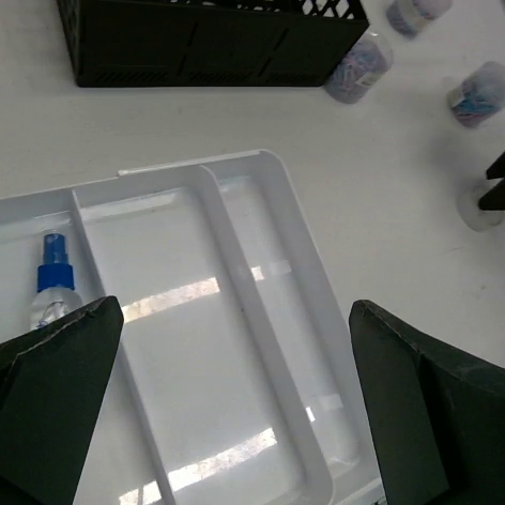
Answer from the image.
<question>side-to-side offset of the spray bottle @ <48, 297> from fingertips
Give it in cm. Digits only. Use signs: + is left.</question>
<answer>12.3</answer>
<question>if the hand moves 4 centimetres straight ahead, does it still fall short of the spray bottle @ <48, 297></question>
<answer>Yes</answer>
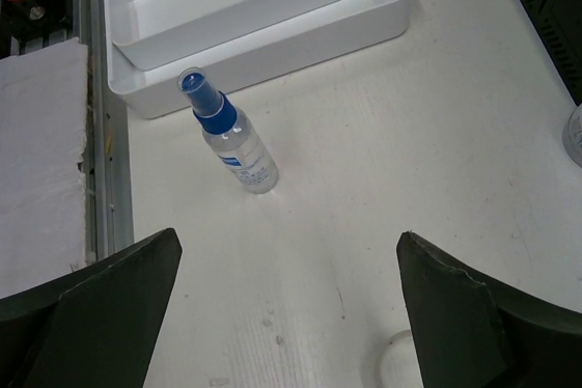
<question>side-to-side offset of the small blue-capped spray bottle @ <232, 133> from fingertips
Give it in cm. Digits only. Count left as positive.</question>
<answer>3.9</answer>
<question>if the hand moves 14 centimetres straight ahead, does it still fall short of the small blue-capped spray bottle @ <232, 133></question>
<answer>No</answer>
